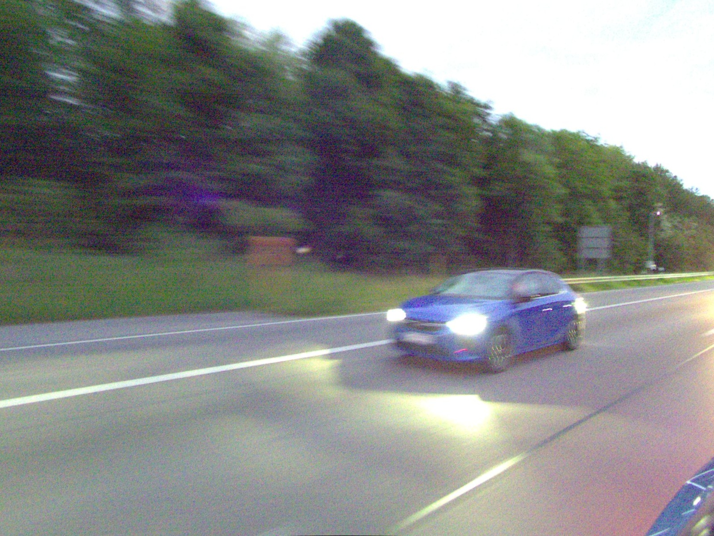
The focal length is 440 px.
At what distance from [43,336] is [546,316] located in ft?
30.6

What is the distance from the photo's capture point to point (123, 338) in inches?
339

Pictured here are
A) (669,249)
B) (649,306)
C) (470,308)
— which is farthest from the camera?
(669,249)

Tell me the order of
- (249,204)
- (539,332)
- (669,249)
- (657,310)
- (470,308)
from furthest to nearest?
(669,249) → (249,204) → (657,310) → (539,332) → (470,308)

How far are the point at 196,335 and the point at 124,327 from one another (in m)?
2.08

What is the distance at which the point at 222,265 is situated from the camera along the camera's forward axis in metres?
17.8

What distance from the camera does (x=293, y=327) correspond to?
10.3 m

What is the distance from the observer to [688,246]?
71.1 meters

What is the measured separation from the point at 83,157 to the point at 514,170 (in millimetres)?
31030

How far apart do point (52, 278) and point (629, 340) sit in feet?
47.8

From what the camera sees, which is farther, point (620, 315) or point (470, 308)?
point (620, 315)

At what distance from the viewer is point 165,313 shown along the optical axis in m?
12.2

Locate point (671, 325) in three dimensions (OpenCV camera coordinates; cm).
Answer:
(774, 136, 1116)

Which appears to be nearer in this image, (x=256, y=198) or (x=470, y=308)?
(x=470, y=308)

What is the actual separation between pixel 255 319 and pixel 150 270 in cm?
415

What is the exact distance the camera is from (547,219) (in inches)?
1538

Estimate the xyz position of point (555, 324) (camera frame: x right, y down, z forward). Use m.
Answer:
(3.22, 0.89, 7.31)

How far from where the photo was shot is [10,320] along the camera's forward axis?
32.7 ft

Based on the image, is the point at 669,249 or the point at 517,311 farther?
the point at 669,249

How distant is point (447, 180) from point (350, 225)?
8.12 metres

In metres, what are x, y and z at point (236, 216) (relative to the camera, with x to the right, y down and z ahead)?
(-5.37, -2.20, 19.48)

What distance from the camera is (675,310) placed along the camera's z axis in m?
14.7

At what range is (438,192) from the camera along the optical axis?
3155 cm
